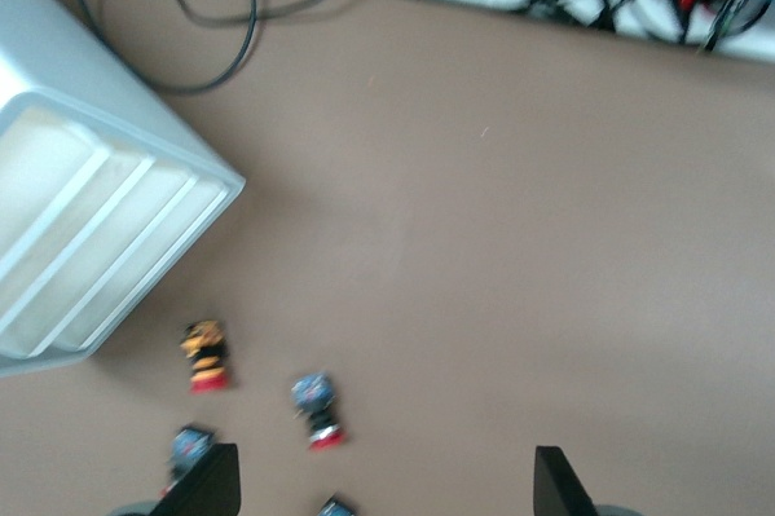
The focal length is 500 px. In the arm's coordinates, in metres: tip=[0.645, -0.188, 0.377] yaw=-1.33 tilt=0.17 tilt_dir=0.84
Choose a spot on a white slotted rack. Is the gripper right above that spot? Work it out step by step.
White slotted rack: pixel (89, 239)
Spot straight below the gripper: (443, 358)
Gap right in the image: about -0.305 m
Gap up in the image: about 0.120 m
Image right, in the arm's axes = (cos(yaw), sin(yaw)) = (cos(-1.33), sin(-1.33)) = (0.238, -0.971)
Image up, in the arm's axes = (-sin(yaw), cos(yaw)) = (0.971, 0.238)
Move = gap right * image right + gap up * image up = -0.305 * (0.238, -0.971) + 0.120 * (0.971, 0.238) = (0.044, 0.325) m
Goal = tip + move = (0.645, -0.188) + (0.044, 0.325) = (0.689, 0.137) m
Length of the move = sqrt(0.044^2 + 0.325^2) = 0.328 m
Lined up (within 0.02 m)? 0.328 >= 0.02, so no
